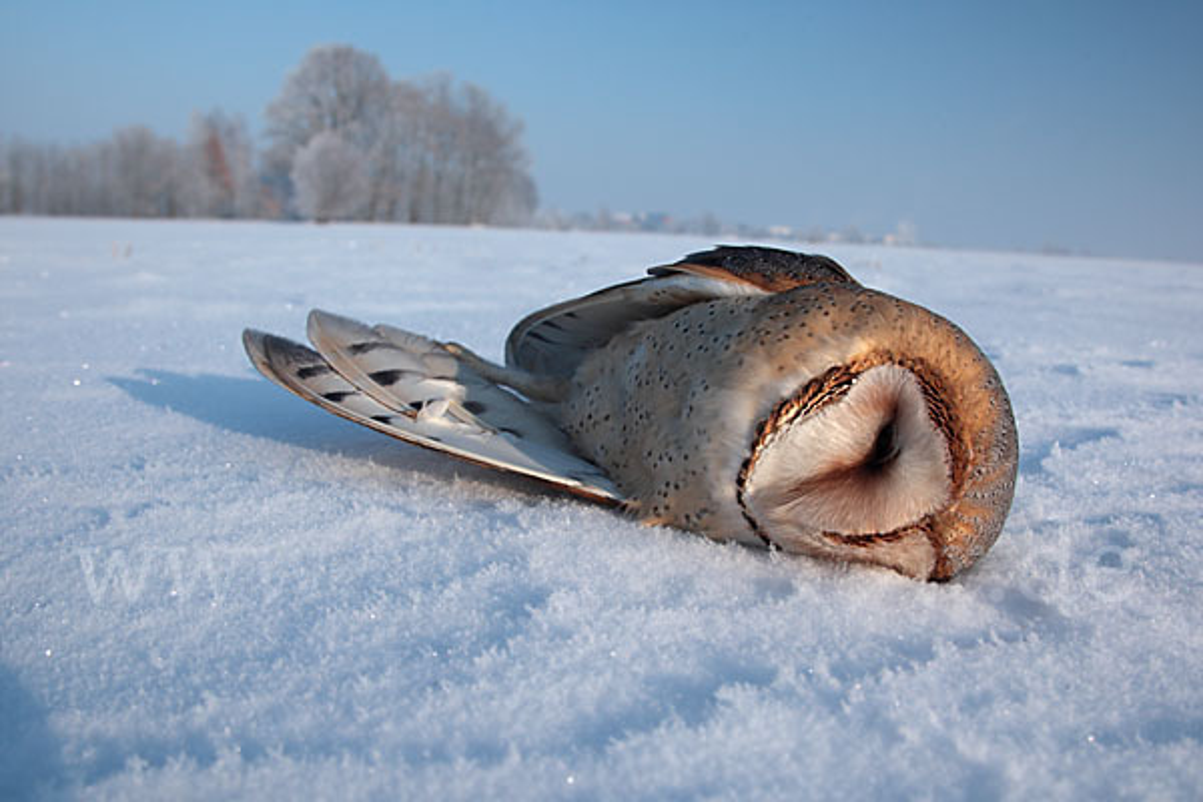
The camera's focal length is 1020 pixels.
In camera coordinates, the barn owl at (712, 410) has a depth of 0.37 meters.
